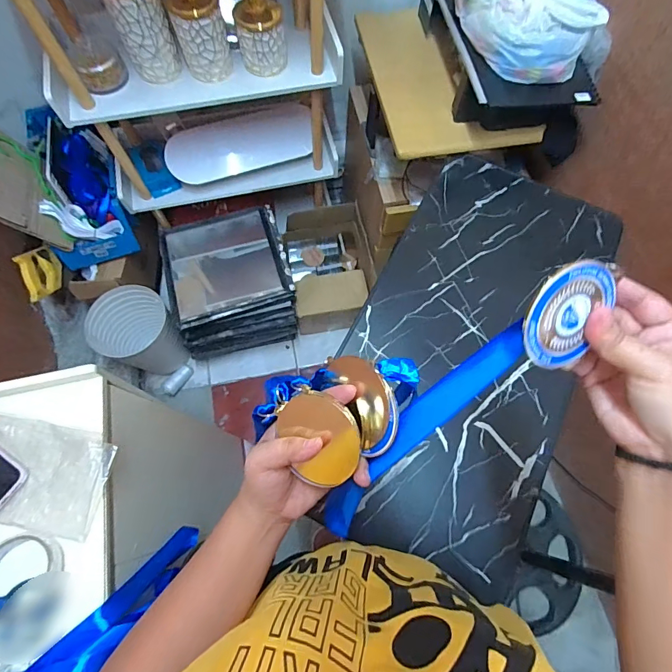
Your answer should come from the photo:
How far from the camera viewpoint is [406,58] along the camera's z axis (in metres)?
0.94

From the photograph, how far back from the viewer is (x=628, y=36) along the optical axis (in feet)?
2.40

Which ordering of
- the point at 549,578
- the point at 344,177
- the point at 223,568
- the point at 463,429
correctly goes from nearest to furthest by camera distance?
the point at 223,568, the point at 463,429, the point at 549,578, the point at 344,177

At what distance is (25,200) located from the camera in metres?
1.08

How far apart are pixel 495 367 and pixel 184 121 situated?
118.5 centimetres

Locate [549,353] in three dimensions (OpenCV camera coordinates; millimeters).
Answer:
(144, 11, 274)

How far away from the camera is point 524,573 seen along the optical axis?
125.0 cm

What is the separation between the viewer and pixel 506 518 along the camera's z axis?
664 millimetres

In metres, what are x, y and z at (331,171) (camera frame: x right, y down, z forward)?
(-0.012, -0.504, 1.229)

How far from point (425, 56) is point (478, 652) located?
1.10 meters

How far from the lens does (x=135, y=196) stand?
1.19 m

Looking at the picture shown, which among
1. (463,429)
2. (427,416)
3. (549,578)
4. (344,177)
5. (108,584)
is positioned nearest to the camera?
(427,416)

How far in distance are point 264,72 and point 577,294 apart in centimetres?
94.0

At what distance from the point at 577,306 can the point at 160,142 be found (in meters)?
1.25

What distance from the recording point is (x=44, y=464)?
21.73 inches

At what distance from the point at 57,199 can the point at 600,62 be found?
135.6 cm

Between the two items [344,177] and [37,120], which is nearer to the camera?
[37,120]

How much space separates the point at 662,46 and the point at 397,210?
0.58 metres

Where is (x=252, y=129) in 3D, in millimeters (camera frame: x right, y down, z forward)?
(-244, -612, 1197)

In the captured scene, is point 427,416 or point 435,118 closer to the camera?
point 427,416

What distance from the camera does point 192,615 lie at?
14.00 inches

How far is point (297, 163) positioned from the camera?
125.2 cm

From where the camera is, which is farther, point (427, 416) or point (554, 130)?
point (554, 130)
